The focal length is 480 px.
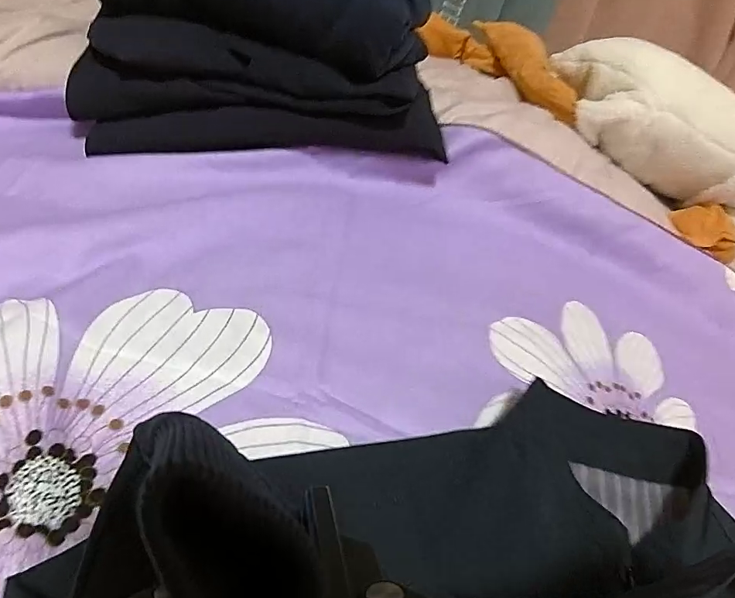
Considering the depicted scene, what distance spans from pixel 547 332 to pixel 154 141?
32.4 centimetres

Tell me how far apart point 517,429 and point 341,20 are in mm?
306

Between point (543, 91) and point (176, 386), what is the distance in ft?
1.939

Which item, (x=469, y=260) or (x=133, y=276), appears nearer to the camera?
(x=133, y=276)

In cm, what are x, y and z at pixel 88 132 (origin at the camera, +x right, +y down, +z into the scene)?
(-22.1, -15.0, 33.0)

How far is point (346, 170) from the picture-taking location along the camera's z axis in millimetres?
377

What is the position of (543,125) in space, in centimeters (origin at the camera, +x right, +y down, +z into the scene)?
(19.9, -19.6, 48.0)

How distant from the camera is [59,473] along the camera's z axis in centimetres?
15.3

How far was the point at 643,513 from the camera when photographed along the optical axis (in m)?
0.230

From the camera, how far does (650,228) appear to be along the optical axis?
459mm

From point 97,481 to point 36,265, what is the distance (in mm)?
138

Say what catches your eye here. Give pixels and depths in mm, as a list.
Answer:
- navy garment (474,496): 197 mm

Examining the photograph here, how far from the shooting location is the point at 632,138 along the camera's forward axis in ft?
1.751

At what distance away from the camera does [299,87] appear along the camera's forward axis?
13.29 inches

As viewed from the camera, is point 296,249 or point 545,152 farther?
point 545,152

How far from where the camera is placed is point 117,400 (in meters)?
0.189

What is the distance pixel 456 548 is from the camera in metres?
0.177

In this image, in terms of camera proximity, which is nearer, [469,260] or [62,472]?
[62,472]
